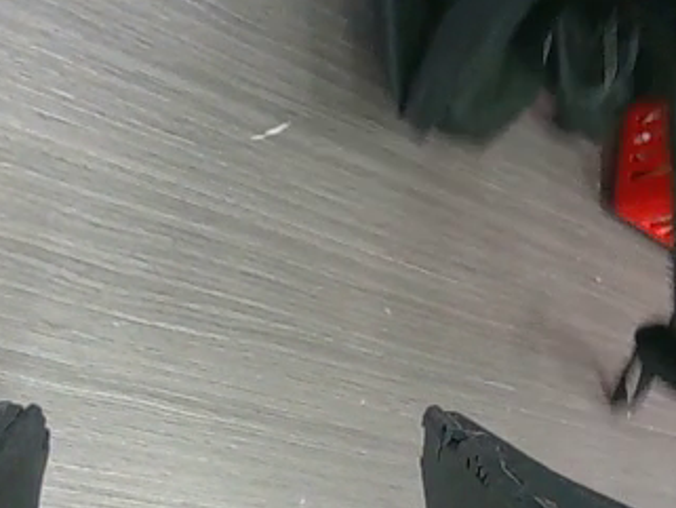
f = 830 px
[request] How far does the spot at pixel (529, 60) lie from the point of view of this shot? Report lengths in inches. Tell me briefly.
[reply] Approximately 16.6 inches.
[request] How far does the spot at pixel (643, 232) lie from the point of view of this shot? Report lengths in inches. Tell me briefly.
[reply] Approximately 23.3 inches.
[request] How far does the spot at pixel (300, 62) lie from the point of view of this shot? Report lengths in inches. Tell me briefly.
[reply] Approximately 17.4 inches.
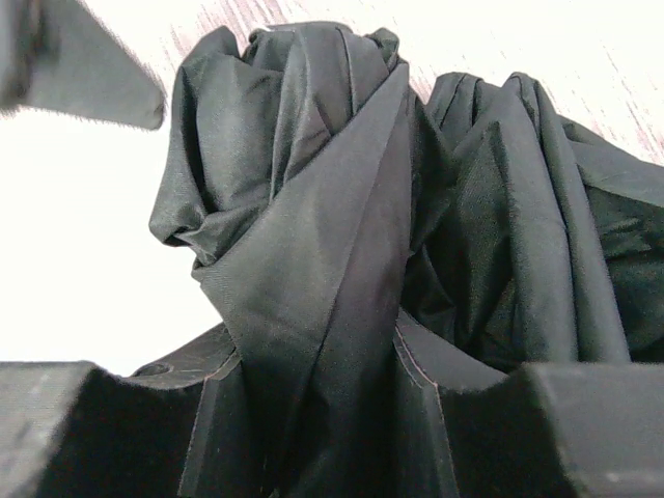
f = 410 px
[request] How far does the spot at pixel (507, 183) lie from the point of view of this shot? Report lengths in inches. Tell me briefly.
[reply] Approximately 4.8 inches.
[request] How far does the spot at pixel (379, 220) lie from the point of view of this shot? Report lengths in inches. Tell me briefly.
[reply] Approximately 3.1 inches.
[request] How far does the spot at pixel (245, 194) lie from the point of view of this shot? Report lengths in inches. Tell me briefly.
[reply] Approximately 3.7 inches.
